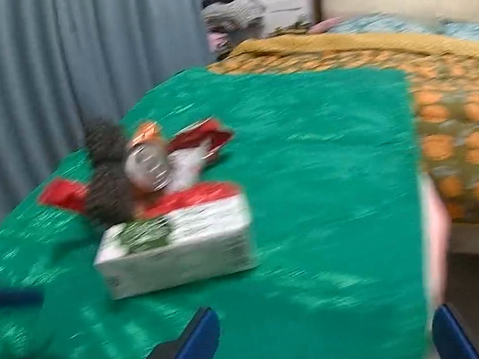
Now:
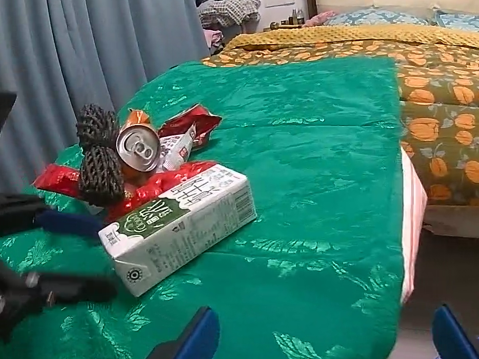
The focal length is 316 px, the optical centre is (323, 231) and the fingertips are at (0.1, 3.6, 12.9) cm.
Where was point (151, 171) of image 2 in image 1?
[162, 189]
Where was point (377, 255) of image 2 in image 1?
[402, 291]
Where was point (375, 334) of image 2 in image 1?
out of view
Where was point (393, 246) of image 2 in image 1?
[418, 281]
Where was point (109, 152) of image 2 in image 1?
[118, 170]
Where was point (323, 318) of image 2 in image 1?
[348, 356]
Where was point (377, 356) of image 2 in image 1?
out of view
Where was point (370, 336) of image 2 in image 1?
out of view
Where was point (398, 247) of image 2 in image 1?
[422, 282]
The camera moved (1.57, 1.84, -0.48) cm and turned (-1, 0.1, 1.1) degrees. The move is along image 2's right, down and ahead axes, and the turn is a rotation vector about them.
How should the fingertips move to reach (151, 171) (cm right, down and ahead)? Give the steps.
Same point in image 1: (162, 189)
Lens distortion: too large to triangulate
Depth by eye ≈ 29.2 cm
Right of the camera ≈ -18.2 cm
Down from the camera ≈ -6.3 cm
From the fingertips = (right, down, depth) − fingertips = (-18.2, -6.3, 29.2) − (0.1, 3.6, 12.9) = (-18.3, -9.9, 16.3) cm
Between the fingers? no
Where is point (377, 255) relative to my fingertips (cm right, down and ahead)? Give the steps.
Same point in image 1: (402, 291)
Lens distortion: small
Corrected for the turn = (402, 291) rotated by (1, -0.1, -1.1) degrees = (402, 284)
Disparity in y = 284 − 255 = 29 px
Pixels from centre = 284 − 231 = 53 px
Depth = (focal length × move down − pixels from centre × move ahead) / disparity = (316 × 1.84 − 53 × (-0.48)) / 29 = (581.44 − (-25.44)) / 29 = 606.88 / 29 = 20.9 cm
Right of the camera = (x − centre x) × depth / focal length = (377 − 323) × 20.9 / 316 = 3.6 cm
Down from the camera = (y − centre y) × depth / focal length = (255 − 231) × 20.9 / 316 = 1.6 cm
From the fingertips = (right, down, depth) − fingertips = (3.6, 1.6, 20.9) − (0.1, 3.6, 12.9) = (3.5, -2.0, 8.0) cm
Between the fingers? no
